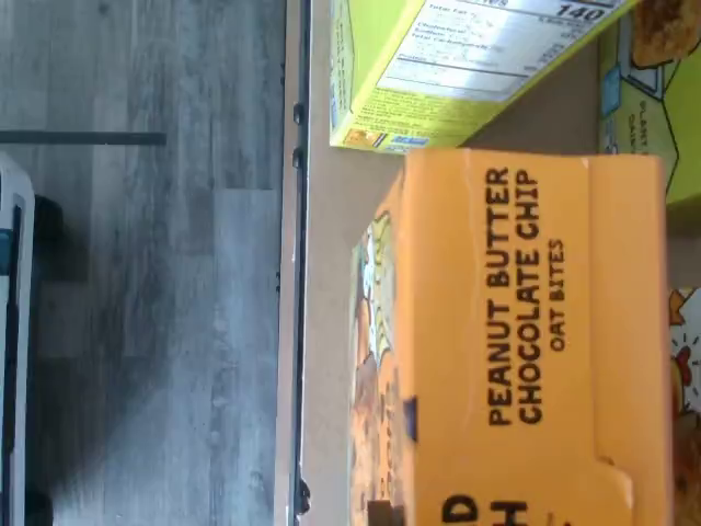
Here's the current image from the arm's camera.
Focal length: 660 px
Between the spot at (14, 295) and the spot at (675, 65), the one more in the foreground is the spot at (675, 65).
The green box at (460, 66) lies at roughly 19 cm from the camera.
The depth at the spot at (116, 229) is 96 cm.
The estimated distance from the green box at (460, 66) to the spot at (675, 65) is 10 cm.
The spot at (114, 501) lies at roughly 92 cm from the camera.
Looking through the camera, the spot at (95, 198) is about 96 cm away.
From the viewpoint of this photo, the spot at (313, 23) is 28 cm away.
The spot at (389, 84) sits 20 cm from the camera.
